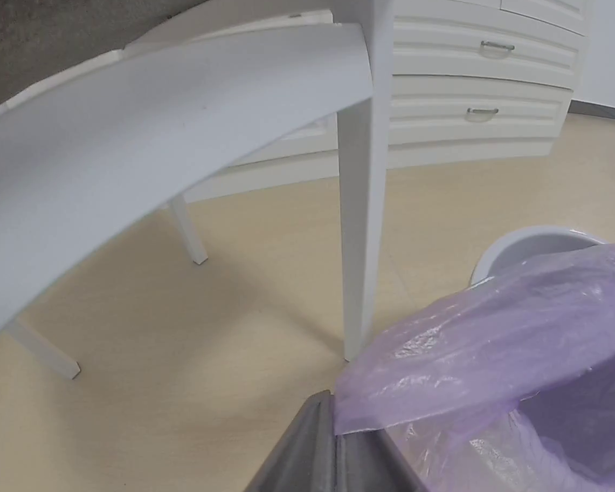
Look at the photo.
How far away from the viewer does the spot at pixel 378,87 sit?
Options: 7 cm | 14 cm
14 cm
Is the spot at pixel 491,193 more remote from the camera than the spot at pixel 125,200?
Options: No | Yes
Yes
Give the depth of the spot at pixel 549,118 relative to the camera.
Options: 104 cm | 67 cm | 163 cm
67 cm
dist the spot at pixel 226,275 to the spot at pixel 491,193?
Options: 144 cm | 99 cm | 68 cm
68 cm
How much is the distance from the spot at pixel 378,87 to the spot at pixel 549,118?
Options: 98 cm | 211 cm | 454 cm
98 cm
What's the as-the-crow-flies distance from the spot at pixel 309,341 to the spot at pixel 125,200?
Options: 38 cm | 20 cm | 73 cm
38 cm
